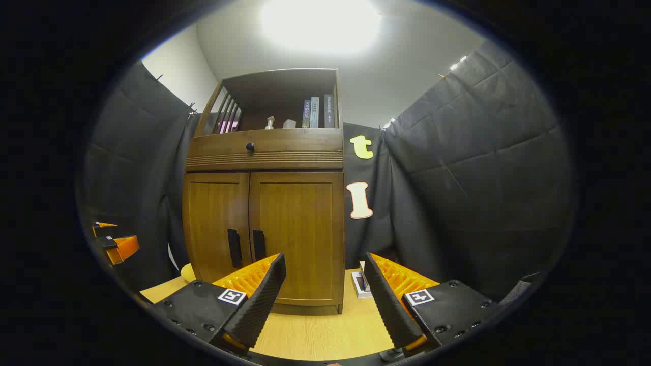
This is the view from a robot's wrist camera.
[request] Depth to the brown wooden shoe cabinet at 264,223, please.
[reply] ~0.43 m
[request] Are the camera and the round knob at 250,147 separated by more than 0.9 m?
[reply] no
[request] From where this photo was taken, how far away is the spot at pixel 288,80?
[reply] ~0.64 m
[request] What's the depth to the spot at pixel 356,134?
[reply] ~1.47 m
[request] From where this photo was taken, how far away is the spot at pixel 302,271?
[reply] ~0.43 m
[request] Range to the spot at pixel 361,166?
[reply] ~1.33 m
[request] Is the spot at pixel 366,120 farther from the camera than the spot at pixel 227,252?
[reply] yes
